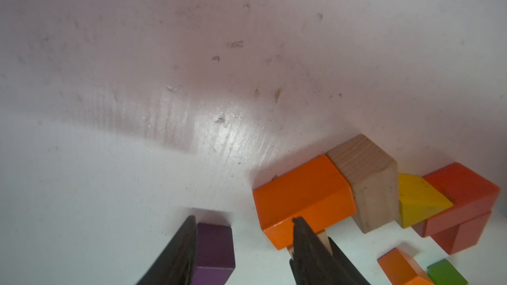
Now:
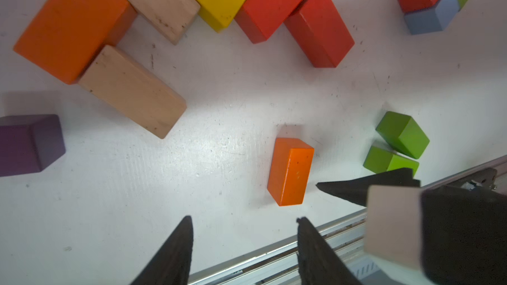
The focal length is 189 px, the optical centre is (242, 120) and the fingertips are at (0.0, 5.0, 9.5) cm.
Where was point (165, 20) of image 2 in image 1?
[370, 223]
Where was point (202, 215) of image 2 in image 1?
out of view
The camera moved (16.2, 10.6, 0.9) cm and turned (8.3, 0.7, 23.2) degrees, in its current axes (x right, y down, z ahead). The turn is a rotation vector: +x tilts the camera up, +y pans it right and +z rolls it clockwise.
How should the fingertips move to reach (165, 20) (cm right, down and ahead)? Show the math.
In image 1: (370, 223)
Lens distortion: small
Without the rotation = (370, 223) rotated by (-8.3, -0.7, -23.2) degrees = (413, 195)
Shift in x = 413 - 165 = 248 px
Pixels from centre = 413 - 242 = 171 px
Depth = (focal length * move right - pixels from centre * move ahead) / shift = (189 * 16.2 - 171 * 0.9) / 248 = (3061.8 - 153.9) / 248 = 2907.9 / 248 = 11.7 cm
Right of the camera ≈ -4.8 cm
Down from the camera ≈ -5.8 cm
From the fingertips = (right, down, depth) - fingertips = (-4.8, -5.8, 11.7) - (0.0, 5.0, 9.5) = (-4.8, -10.8, 2.2) cm
Between the fingers? no
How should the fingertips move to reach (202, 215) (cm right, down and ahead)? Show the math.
In image 1: out of view, so can't triangulate
Depth by eye ≈ 19.5 cm
Right of the camera ≈ -4.2 cm
Down from the camera ≈ 9.2 cm
From the fingertips = (right, down, depth) - fingertips = (-4.2, 9.2, 19.5) - (0.0, 5.0, 9.5) = (-4.2, 4.2, 10.0) cm
Between the fingers? no
